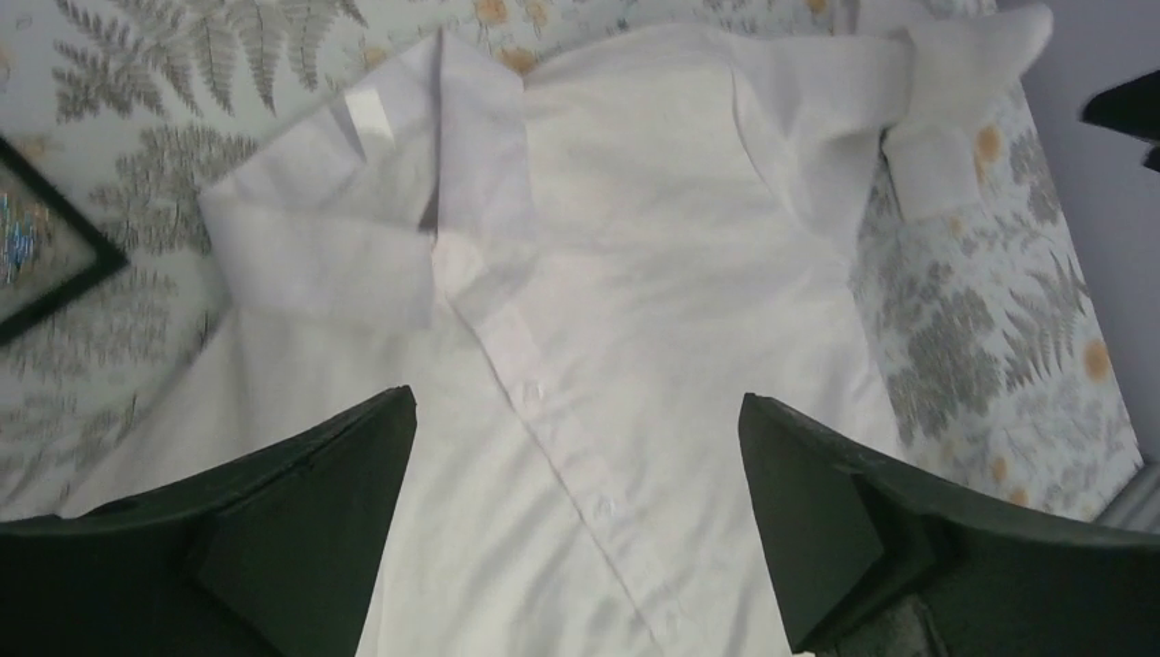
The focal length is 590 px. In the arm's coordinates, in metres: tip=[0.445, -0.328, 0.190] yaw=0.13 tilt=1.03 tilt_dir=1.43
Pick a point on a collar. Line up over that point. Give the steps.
Collar: at (452, 205)
Where the gripper would land: (440, 398)
Offset right in the picture ≈ 0.002 m
Offset up in the picture ≈ 0.102 m
Picture right, in the arm's axes = (cos(yaw), sin(yaw)) = (cos(0.13), sin(0.13)) = (0.992, 0.130)
Picture up, in the arm's axes = (-sin(yaw), cos(yaw)) = (-0.130, 0.992)
Move = offset right · picture right + offset up · picture up = 0.002 · (0.992, 0.130) + 0.102 · (-0.130, 0.992) = (-0.011, 0.101) m
Target = tip + move = (0.445, -0.328) + (-0.011, 0.101) = (0.434, -0.227) m
Distance to move = √((-0.011)² + 0.101²) = 0.102 m
Lined up before the move (within 0.02 m)? 0.102 ≥ 0.02, so no
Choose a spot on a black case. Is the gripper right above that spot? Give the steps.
Black case: at (48, 267)
Where the gripper would land: (440, 398)
Offset right in the picture ≈ -0.164 m
Offset up in the picture ≈ 0.054 m
Picture right, in the arm's axes = (cos(yaw), sin(yaw)) = (cos(0.13), sin(0.13)) = (0.992, 0.130)
Picture up, in the arm's axes = (-sin(yaw), cos(yaw)) = (-0.130, 0.992)
Move = offset right · picture right + offset up · picture up = -0.164 · (0.992, 0.130) + 0.054 · (-0.130, 0.992) = (-0.170, 0.032) m
Target = tip + move = (0.445, -0.328) + (-0.170, 0.032) = (0.275, -0.296) m
Distance to move = √((-0.170)² + 0.032²) = 0.173 m
Lined up (within 0.02 m)? 0.173 ≥ 0.02, so no
